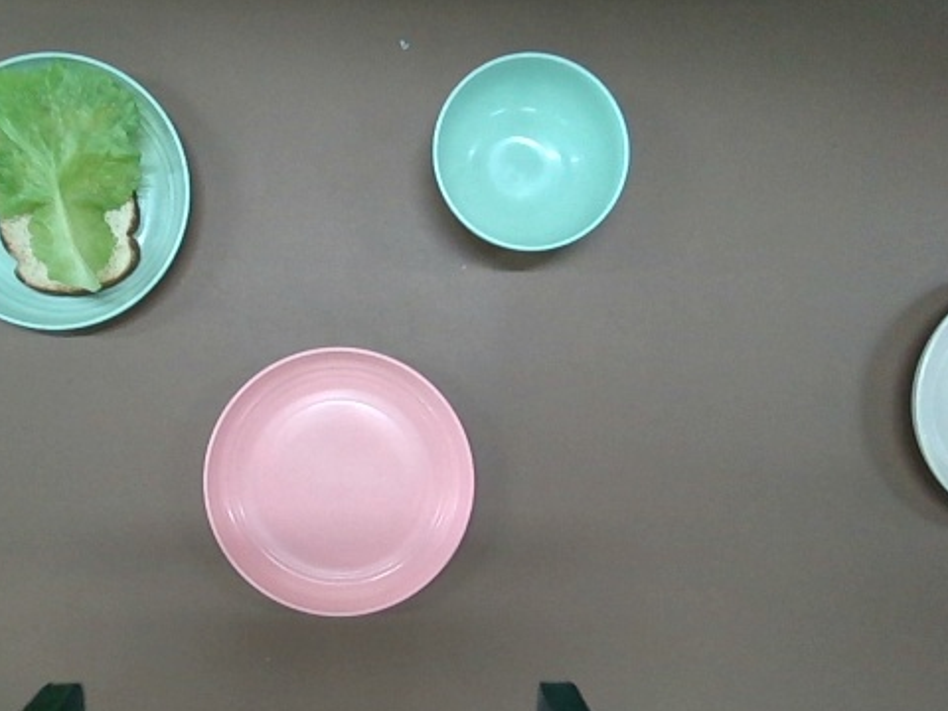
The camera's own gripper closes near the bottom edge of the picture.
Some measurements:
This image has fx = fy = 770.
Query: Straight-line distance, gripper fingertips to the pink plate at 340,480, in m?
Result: 0.417 m
